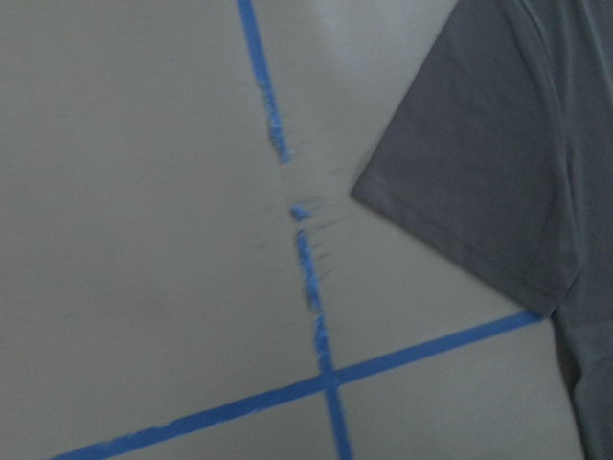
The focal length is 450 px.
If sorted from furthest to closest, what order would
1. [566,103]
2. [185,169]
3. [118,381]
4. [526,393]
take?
1. [566,103]
2. [526,393]
3. [185,169]
4. [118,381]

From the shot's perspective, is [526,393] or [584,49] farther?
[584,49]

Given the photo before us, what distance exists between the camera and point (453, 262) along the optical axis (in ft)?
1.035

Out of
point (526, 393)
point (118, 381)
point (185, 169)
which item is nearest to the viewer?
point (118, 381)

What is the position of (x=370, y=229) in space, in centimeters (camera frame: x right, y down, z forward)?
(4.3, -0.2, 30.5)

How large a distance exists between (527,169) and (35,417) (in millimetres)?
363

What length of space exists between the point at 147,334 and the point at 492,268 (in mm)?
239

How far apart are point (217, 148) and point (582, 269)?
28.3 cm

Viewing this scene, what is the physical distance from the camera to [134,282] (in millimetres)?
269

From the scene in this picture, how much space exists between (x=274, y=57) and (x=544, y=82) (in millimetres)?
211

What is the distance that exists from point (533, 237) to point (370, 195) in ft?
0.427

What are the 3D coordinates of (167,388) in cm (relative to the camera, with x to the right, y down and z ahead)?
(-8.4, 9.3, 26.7)

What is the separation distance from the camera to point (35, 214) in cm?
26.2

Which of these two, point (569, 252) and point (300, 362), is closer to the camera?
point (300, 362)

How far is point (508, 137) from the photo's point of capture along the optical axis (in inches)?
13.19

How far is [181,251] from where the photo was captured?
10.90 inches

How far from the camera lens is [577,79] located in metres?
0.353

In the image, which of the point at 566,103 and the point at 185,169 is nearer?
the point at 185,169

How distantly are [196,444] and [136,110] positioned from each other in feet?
0.684

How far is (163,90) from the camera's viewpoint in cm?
28.7

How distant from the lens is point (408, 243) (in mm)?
310

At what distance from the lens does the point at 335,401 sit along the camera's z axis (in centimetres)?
28.7

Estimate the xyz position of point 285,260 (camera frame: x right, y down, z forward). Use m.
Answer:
(-0.014, 0.018, 0.290)
